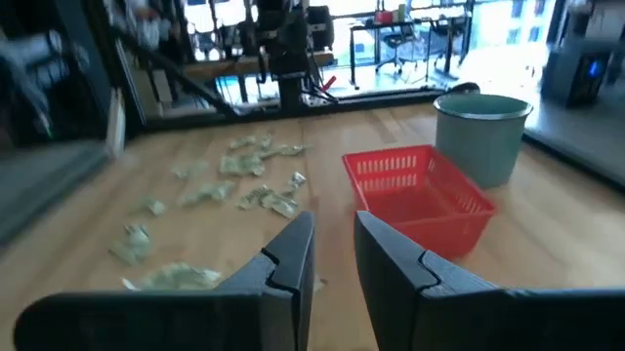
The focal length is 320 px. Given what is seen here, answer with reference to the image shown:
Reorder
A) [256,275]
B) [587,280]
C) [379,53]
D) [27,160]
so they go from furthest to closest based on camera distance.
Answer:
[379,53]
[27,160]
[587,280]
[256,275]

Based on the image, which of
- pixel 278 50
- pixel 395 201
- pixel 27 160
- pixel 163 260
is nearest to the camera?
pixel 163 260

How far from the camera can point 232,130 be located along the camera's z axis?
0.694 metres

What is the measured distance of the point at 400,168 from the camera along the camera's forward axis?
39.9 cm

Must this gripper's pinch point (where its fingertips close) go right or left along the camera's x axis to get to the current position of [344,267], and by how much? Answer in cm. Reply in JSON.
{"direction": "right", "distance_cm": 2.1}

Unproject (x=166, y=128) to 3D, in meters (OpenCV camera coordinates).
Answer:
(-0.335, -0.106, 0.736)

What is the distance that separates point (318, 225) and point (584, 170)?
349mm

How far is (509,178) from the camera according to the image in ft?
1.326

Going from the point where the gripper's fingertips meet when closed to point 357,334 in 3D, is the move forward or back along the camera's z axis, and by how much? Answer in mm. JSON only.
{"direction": "forward", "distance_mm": 130}

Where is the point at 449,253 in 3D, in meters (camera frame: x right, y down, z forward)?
(0.129, 0.074, 0.294)

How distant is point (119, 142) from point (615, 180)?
805mm

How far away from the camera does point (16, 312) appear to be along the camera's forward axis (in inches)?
11.40

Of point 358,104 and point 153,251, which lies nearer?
point 153,251

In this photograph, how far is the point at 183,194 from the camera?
1.501 ft

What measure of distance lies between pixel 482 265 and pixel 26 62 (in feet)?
2.994

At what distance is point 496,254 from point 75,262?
435 millimetres

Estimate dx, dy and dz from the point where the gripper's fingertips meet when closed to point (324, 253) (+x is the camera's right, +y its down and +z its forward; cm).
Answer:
(0.4, 6.2, 21.5)

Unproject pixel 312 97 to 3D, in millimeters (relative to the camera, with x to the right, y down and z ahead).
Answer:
(5, -183, 756)

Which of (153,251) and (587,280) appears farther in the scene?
(153,251)

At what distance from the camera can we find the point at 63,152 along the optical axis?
66.8 centimetres

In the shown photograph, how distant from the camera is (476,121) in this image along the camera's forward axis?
359mm

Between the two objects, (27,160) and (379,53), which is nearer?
(27,160)

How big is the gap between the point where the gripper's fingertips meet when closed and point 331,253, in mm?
223

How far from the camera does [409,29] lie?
419.8 centimetres

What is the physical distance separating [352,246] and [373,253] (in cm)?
24.8

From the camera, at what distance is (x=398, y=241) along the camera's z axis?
0.083 meters

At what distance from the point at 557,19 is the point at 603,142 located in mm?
2183
